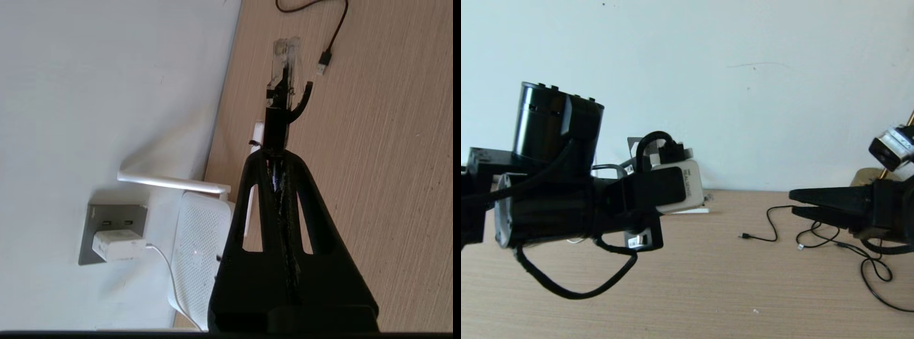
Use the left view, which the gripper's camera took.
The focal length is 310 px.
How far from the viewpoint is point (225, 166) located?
19.66 inches

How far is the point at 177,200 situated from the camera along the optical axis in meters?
0.517

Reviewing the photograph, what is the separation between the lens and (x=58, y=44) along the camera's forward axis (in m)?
0.373

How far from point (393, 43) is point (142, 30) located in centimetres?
32.1

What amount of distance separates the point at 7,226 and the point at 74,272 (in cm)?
10.7

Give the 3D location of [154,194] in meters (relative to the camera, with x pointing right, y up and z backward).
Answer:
(-0.111, -0.039, -0.489)

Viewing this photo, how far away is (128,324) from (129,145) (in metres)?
0.301

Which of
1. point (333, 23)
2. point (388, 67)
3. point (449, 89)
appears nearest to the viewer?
point (449, 89)

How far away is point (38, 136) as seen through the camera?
14.96 inches

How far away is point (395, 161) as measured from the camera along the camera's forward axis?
0.322 metres

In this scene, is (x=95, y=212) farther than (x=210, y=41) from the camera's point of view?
No

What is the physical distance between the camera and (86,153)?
41.6 centimetres

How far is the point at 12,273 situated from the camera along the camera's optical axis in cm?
39.3

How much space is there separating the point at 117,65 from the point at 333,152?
11.98 inches

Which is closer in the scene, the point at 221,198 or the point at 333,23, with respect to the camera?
the point at 333,23

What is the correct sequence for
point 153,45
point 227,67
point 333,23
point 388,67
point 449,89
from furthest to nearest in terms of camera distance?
point 227,67
point 153,45
point 333,23
point 388,67
point 449,89

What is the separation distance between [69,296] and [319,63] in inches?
18.44

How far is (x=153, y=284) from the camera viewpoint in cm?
52.7

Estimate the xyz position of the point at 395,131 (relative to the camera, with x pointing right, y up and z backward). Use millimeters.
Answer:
(187, 43, -324)

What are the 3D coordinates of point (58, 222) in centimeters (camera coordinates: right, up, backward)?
(-21.6, -6.8, -41.2)

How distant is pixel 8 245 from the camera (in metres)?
0.384

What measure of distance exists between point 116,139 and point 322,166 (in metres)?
0.282

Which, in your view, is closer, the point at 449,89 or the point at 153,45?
the point at 449,89
